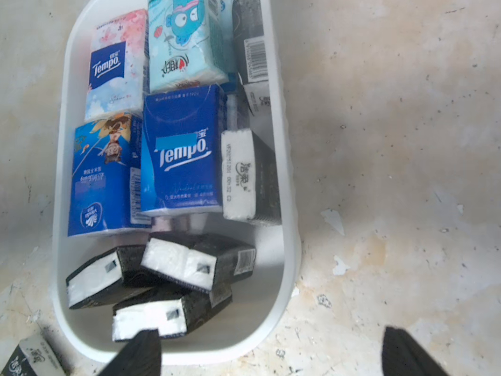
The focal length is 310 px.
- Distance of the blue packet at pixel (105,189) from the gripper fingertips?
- Approx. 14.9 centimetres
